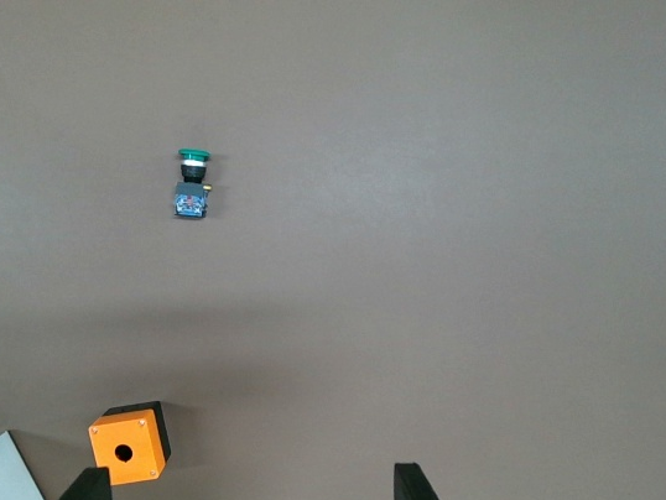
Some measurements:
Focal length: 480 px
Find a green button and give the pixel. (x=192, y=183)
